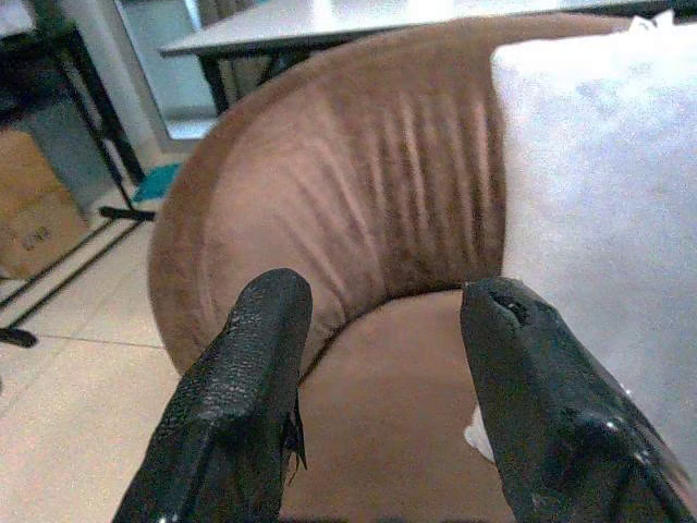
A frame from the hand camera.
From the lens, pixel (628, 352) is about 12.3 inches away.
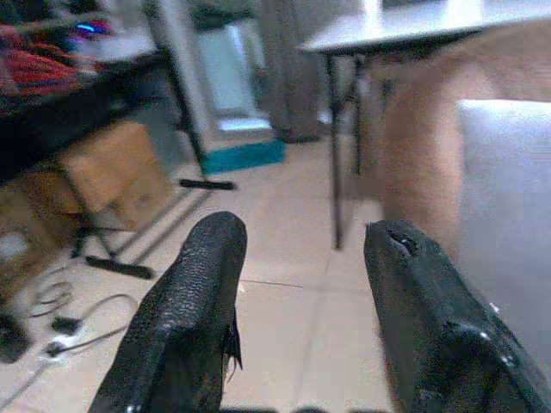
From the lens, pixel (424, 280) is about 2.7 inches away.
